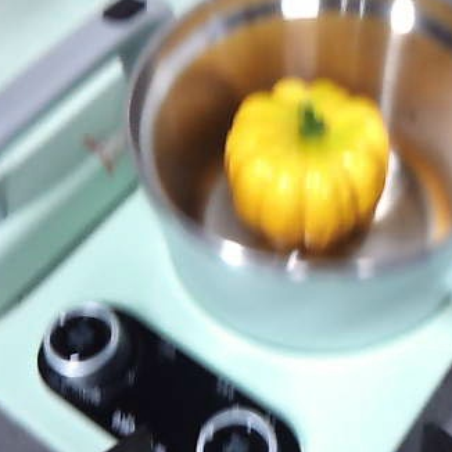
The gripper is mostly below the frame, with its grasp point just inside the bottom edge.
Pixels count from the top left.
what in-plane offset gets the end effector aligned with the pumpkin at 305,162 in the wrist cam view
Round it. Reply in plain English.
Approximately 1 cm right and 3 cm up.
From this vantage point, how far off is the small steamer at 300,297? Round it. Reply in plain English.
Approximately 23 cm.
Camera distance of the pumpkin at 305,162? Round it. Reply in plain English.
About 27 cm.
